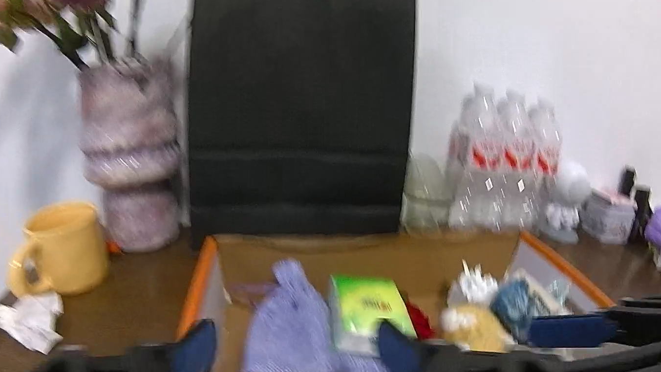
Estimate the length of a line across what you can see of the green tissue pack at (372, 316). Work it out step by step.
Physical size ≈ 5.3 cm
Endpoints: (330, 313), (410, 319)
Apparent size = √((410 - 330)² + (319 - 313)²) = 80 px
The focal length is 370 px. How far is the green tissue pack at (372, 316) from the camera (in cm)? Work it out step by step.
Distance = focal length · physical size / apparent size = 370 · 5.3 / 80 = 24.5 cm
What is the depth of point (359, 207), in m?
0.423
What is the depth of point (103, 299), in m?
0.345
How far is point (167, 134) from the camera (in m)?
0.403
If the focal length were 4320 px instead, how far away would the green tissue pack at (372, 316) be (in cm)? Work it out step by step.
Distance = focal length · physical size / apparent size = 4320 · 5.3 / 80 = 286.2 cm
